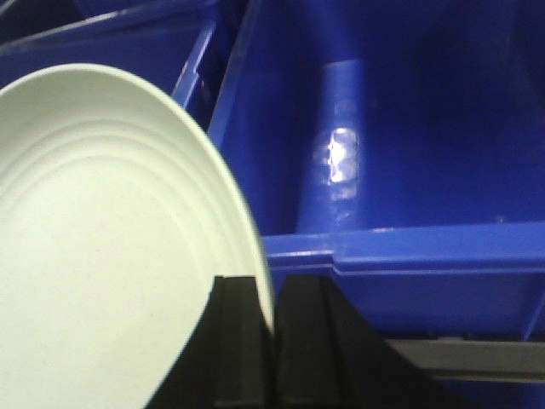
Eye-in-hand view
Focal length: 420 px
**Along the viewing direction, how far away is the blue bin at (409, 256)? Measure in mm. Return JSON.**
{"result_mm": 240}

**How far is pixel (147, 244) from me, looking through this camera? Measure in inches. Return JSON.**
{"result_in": 6.3}

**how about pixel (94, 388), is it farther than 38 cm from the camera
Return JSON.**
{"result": false}

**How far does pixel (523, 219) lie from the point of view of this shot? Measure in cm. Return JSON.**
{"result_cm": 42.8}

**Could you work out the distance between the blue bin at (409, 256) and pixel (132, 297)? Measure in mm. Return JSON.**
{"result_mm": 153}

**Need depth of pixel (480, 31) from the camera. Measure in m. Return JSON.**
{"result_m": 0.579}

